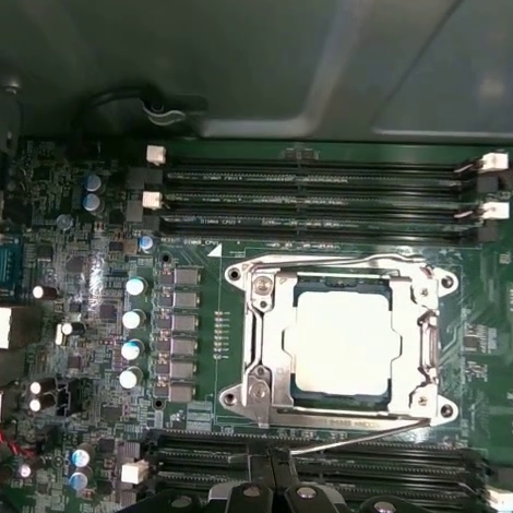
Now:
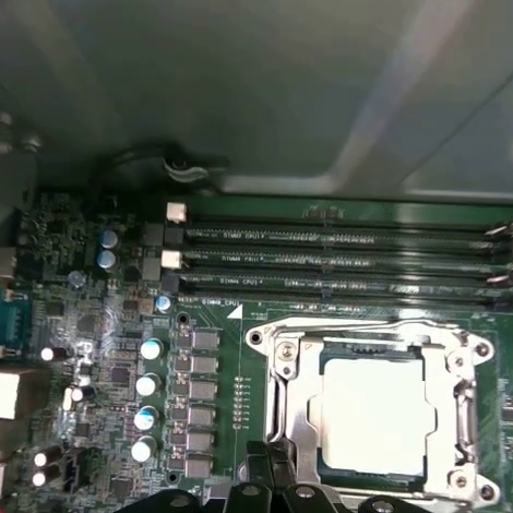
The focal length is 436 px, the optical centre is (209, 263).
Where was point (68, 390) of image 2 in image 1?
[59, 325]
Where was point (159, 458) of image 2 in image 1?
[146, 387]
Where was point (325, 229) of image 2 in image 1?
[300, 170]
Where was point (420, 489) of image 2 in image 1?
[385, 408]
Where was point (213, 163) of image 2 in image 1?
[190, 106]
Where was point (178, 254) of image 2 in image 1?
[158, 195]
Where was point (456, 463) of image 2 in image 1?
[419, 385]
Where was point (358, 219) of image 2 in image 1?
[332, 160]
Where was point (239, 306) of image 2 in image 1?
[219, 245]
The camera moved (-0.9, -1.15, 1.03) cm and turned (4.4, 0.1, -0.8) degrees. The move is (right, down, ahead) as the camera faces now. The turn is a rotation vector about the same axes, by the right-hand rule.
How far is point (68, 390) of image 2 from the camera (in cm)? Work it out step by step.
Same point in image 1: (59, 325)
Lens distortion: small
Without the rotation = (59, 325) rotated by (-4.4, -0.1, 0.8) degrees = (55, 358)
Shift in y = 358 − 390 = -32 px
Pixels from centre = 358 − 263 = 95 px
Depth = (focal length × move down − pixels from centre × move ahead) ÷ shift = (436 × (-1.15) − 95 × 1.03) ÷ (-32) = (-501.4 − 97.85) ÷ (-32) = -599.25 ÷ (-32) = 18.7 cm
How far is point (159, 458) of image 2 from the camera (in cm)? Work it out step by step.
Same point in image 1: (146, 387)
Lens distortion: small
Without the rotation = (146, 387) rotated by (-4.4, -0.1, 0.8) degrees = (142, 423)
Shift in y = 423 − 458 = -35 px
Pixels from centre = 423 − 263 = 160 px
Depth = (focal length × move down − pixels from centre × move ahead) ÷ shift = (436 × (-1.15) − 160 × 1.03) ÷ (-35) = (-501.4 − 164.8) ÷ (-35) = -666.2 ÷ (-35) = 19.0 cm
